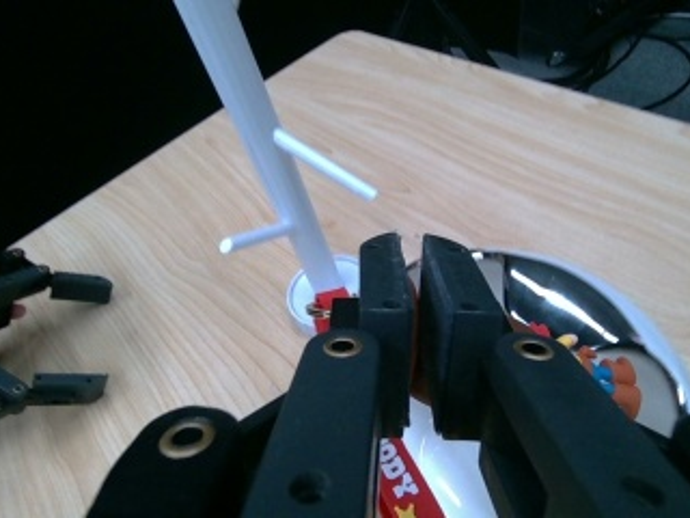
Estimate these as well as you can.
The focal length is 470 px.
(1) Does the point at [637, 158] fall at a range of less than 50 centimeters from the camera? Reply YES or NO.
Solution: YES
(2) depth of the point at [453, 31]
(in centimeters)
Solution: approx. 132.7 centimeters
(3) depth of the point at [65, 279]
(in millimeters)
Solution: approx. 356 millimeters
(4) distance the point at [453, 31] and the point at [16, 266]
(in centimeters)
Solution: approx. 130.4 centimeters
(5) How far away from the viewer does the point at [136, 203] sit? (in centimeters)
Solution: approx. 45.5 centimeters
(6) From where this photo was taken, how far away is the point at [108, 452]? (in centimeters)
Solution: approx. 29.4 centimeters
